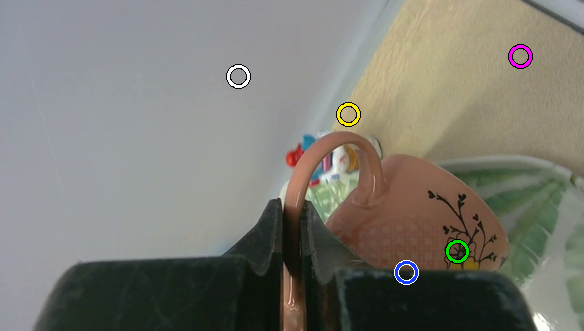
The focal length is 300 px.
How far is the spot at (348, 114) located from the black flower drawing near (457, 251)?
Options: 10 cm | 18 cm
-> 18 cm
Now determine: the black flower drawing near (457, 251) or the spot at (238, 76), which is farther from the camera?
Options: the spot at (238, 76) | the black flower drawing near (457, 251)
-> the spot at (238, 76)
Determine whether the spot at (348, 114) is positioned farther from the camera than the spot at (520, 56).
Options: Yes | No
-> Yes
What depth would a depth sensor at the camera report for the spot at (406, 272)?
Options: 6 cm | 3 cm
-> 3 cm
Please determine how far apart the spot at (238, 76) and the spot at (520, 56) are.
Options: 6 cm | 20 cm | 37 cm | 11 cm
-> 20 cm
